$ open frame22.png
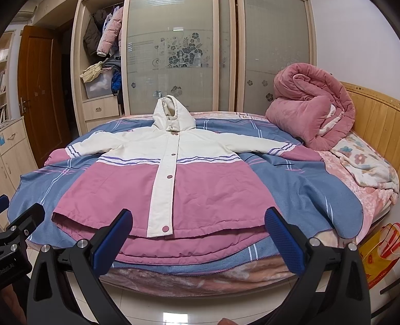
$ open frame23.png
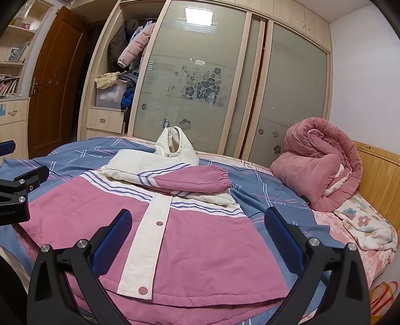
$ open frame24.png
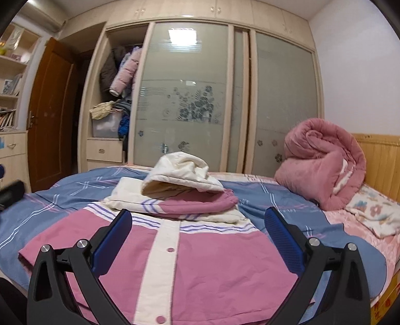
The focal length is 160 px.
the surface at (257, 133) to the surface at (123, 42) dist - 181.0 cm
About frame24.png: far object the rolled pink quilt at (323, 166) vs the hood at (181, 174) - The rolled pink quilt
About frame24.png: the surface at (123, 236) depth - 9.0 cm
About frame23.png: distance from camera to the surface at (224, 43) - 105.9 cm
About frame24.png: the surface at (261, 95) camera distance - 123.0 cm
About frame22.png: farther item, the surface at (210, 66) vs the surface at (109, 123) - The surface at (210, 66)
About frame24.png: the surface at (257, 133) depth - 128.5 cm
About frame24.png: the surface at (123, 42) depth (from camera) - 128.8 cm
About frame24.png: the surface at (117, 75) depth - 117.2 cm
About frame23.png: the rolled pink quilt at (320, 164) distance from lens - 71.2 cm
